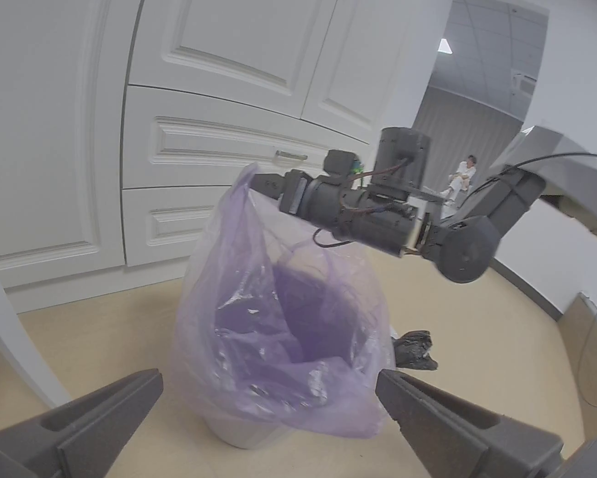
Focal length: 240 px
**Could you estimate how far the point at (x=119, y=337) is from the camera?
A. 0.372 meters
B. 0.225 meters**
A. 0.372 meters

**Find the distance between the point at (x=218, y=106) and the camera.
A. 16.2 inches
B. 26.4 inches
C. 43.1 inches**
A. 16.2 inches

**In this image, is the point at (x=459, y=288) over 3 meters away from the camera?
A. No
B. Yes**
A. No

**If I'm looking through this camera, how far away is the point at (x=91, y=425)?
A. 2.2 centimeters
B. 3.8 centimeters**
B. 3.8 centimeters

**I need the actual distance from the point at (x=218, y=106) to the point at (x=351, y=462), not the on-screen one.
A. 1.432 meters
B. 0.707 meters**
B. 0.707 meters

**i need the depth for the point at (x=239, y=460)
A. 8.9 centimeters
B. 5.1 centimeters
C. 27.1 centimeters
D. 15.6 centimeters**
C. 27.1 centimeters

